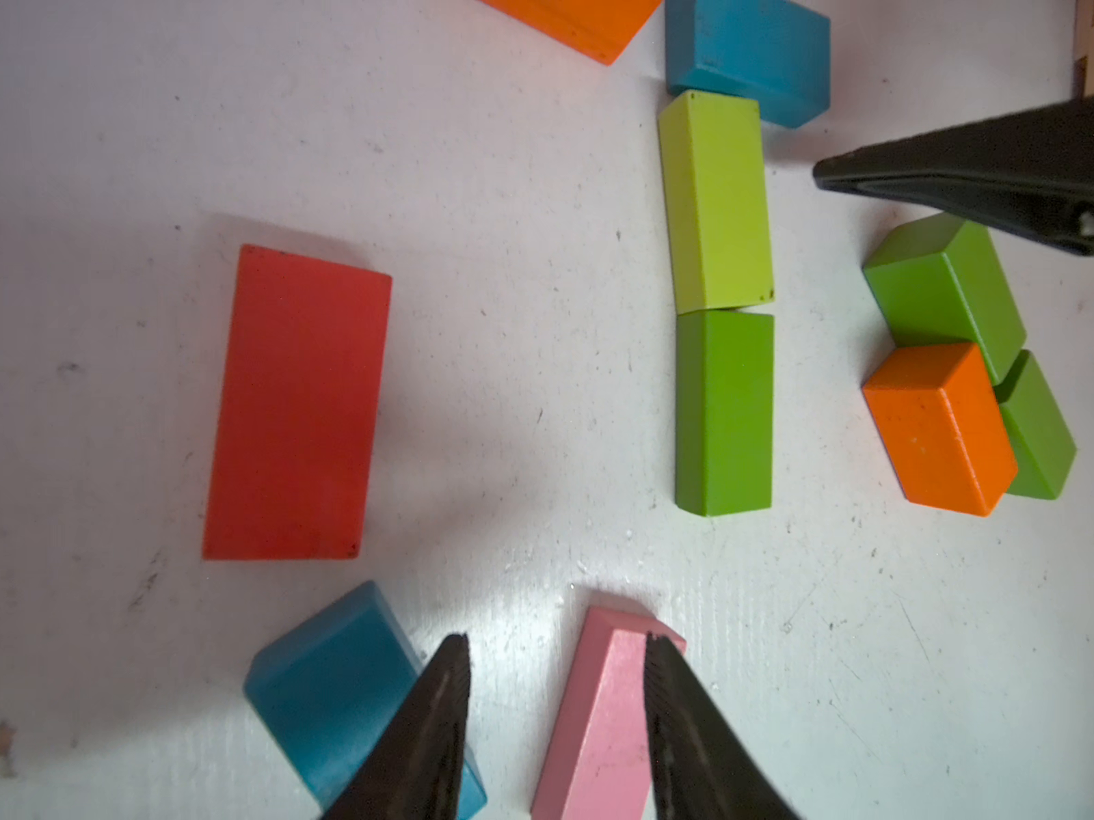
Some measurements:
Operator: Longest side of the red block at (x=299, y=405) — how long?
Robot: 2.4 inches
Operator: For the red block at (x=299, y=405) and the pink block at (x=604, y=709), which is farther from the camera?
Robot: The pink block
